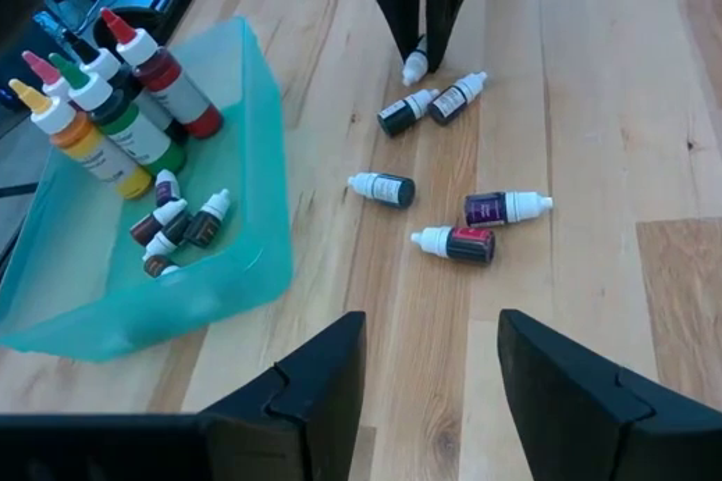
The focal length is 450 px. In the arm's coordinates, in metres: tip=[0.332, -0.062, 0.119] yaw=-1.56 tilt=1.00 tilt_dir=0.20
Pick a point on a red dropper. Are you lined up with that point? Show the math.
Red dropper: at (46, 71)
Where the gripper would land if lowered straight down: (496, 448)
Offset right in the picture: about -0.300 m
Offset up in the picture: about 0.276 m
Picture right, in the arm's axes = (cos(yaw), sin(yaw)) = (cos(-1.56), sin(-1.56)) = (0.011, -1.000)
Picture up, in the arm's axes = (-sin(yaw), cos(yaw)) = (1.000, 0.011)
Move = offset right * picture right + offset up * picture up = -0.300 * (0.011, -1.000) + 0.276 * (1.000, 0.011) = (0.273, 0.303) m
Target = tip + move = (0.332, -0.062) + (0.273, 0.303) = (0.605, 0.241) m
Distance to move = sqrt(0.273^2 + 0.303^2) = 0.408 m
Lined up (within 0.02 m)? 0.408 >= 0.02, so no
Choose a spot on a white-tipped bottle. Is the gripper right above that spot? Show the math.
White-tipped bottle: at (416, 60)
Where the gripper would land if lowered straight down: (496, 448)
Offset right in the picture: about -0.019 m
Offset up in the picture: about 0.277 m
Picture right, in the arm's axes = (cos(yaw), sin(yaw)) = (cos(-1.56), sin(-1.56)) = (0.011, -1.000)
Picture up, in the arm's axes = (-sin(yaw), cos(yaw)) = (1.000, 0.011)
Move = offset right * picture right + offset up * picture up = -0.019 * (0.011, -1.000) + 0.277 * (1.000, 0.011) = (0.277, 0.022) m
Target = tip + move = (0.332, -0.062) + (0.277, 0.022) = (0.609, -0.040) m
Distance to move = sqrt(0.277^2 + 0.022^2) = 0.278 m
Lined up (within 0.02 m)? 0.278 >= 0.02, so no
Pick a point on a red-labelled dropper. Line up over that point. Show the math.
Red-labelled dropper: at (160, 74)
Where the gripper would land if lowered straight down: (496, 448)
Offset right in the picture: about -0.223 m
Offset up in the picture: about 0.285 m
Picture right, in the arm's axes = (cos(yaw), sin(yaw)) = (cos(-1.56), sin(-1.56)) = (0.011, -1.000)
Picture up, in the arm's axes = (-sin(yaw), cos(yaw)) = (1.000, 0.011)
Move = offset right * picture right + offset up * picture up = -0.223 * (0.011, -1.000) + 0.285 * (1.000, 0.011) = (0.283, 0.226) m
Target = tip + move = (0.332, -0.062) + (0.283, 0.226) = (0.615, 0.164) m
Distance to move = sqrt(0.283^2 + 0.226^2) = 0.362 m
Lined up to begin with (within 0.02 m)? 0.362 >= 0.02, so no
